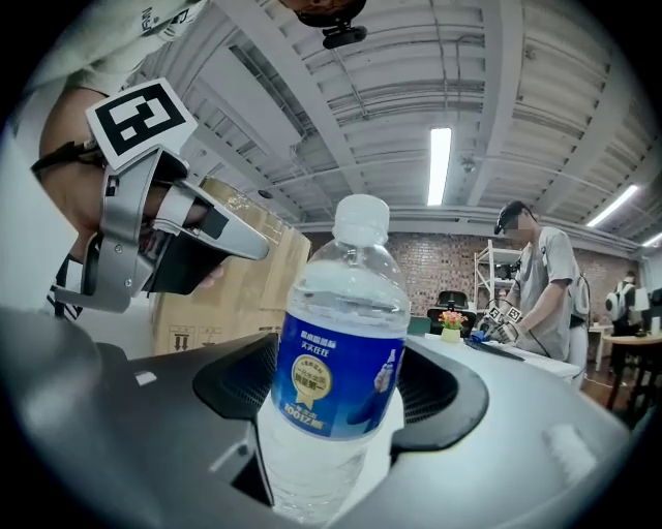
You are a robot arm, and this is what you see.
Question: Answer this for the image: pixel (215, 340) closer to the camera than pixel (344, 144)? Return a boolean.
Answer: true

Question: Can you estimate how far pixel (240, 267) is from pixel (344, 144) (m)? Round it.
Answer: 2.3

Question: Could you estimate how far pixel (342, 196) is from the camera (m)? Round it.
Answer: 3.2

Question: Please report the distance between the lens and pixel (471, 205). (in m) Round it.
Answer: 1.9

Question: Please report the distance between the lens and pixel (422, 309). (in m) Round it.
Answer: 2.4

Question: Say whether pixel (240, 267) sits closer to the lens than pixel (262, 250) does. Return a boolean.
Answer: false

